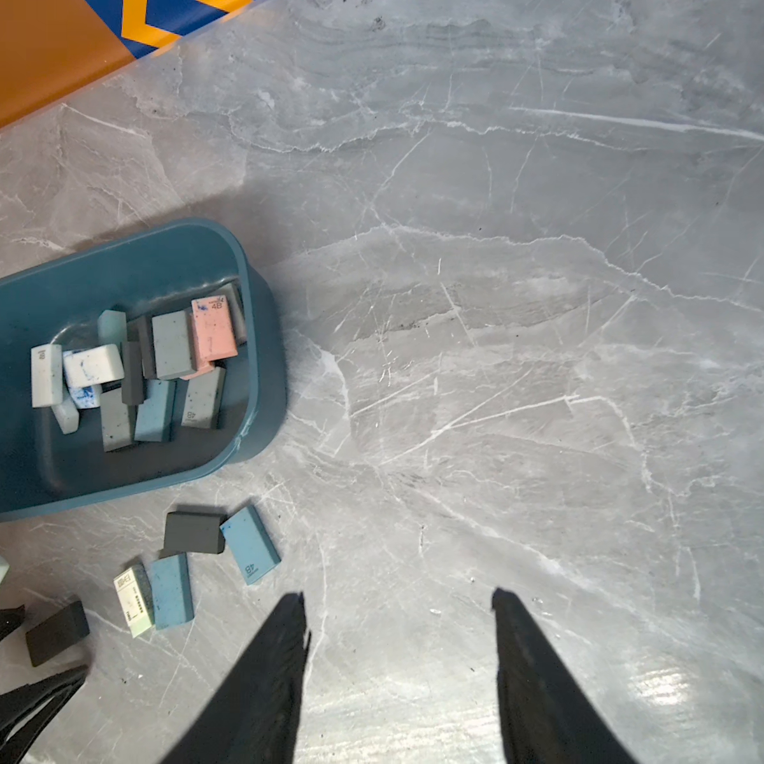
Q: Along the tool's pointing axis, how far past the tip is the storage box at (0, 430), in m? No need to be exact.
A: about 0.21 metres
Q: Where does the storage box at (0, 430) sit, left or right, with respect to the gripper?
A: left
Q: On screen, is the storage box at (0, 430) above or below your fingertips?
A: above
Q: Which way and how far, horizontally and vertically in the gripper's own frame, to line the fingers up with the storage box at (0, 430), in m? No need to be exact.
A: 0.31 metres left / 0.10 metres down
